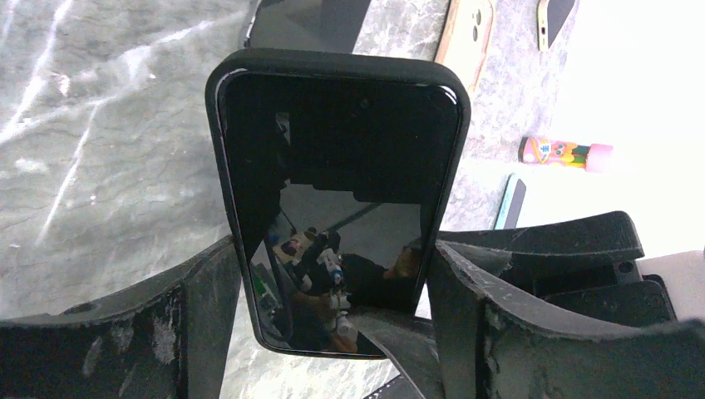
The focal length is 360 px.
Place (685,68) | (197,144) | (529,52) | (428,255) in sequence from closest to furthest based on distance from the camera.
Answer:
(428,255) → (197,144) → (529,52) → (685,68)

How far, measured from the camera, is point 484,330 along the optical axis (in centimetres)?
8.0

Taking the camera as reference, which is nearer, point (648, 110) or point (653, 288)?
point (653, 288)

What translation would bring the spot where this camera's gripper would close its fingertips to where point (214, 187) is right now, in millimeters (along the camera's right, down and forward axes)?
(-66, -25, 39)

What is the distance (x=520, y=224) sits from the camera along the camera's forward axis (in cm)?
67.1

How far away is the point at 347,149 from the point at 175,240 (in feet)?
0.388

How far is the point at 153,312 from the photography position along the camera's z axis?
0.077 metres

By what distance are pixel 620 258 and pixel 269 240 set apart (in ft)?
0.496

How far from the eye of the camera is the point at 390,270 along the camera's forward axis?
13.8cm

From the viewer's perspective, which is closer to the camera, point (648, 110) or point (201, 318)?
point (201, 318)

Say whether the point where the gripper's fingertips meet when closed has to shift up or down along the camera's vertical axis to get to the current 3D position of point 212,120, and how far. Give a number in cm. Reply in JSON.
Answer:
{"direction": "up", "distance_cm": 4.1}

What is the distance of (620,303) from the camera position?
15.5 cm

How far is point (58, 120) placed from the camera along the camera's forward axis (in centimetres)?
13.5

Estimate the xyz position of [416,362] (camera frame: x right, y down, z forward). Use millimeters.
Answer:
(27, 67, 149)

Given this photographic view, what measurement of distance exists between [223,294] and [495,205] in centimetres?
49.1

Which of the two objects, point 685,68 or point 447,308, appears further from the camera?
point 685,68

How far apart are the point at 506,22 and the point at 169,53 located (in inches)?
15.93

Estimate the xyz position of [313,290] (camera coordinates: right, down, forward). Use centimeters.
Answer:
(-1.5, 3.6, 14.7)

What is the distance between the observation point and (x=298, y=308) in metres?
0.154

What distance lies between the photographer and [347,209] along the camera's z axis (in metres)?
0.120

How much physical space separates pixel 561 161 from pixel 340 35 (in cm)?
43.6

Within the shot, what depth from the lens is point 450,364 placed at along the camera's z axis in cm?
10.7

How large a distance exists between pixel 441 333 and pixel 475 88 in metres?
0.341

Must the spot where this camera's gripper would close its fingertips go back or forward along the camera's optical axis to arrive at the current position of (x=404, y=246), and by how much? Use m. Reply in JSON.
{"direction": "back", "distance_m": 0.020}

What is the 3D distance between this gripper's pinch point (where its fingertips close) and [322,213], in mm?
31

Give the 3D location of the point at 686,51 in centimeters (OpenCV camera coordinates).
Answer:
(56.2, -25.3, 59.8)

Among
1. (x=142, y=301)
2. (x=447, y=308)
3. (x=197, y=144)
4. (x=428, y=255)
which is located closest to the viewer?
(x=142, y=301)
